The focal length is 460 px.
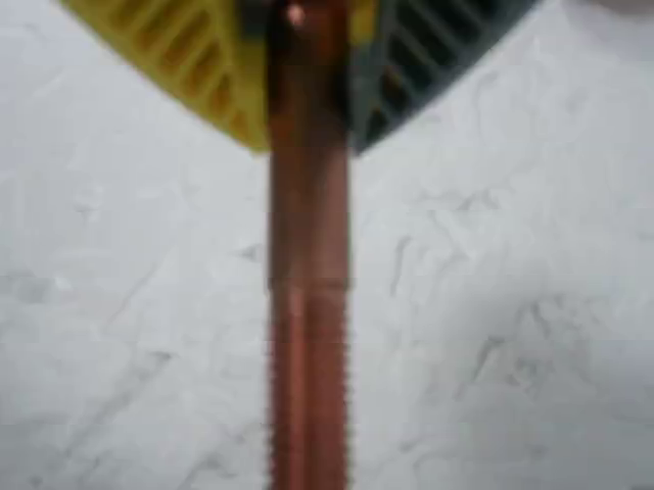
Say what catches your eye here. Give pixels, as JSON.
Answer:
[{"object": "copper bolt", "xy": [307, 307]}]

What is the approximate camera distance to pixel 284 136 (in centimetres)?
9.5
